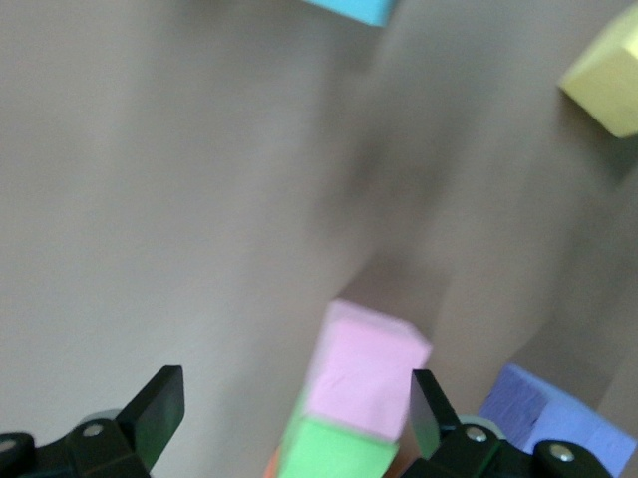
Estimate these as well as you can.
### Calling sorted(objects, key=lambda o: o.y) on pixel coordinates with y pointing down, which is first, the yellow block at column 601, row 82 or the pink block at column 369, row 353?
The yellow block

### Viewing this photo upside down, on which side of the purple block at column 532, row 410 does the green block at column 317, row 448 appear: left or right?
Right

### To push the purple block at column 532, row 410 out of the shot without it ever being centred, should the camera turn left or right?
Left

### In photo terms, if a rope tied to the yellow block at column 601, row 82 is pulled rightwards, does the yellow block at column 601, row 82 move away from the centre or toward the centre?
Away from the centre

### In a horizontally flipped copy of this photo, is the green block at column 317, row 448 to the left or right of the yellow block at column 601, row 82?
Right

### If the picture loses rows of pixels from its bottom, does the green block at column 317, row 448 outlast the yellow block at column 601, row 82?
No

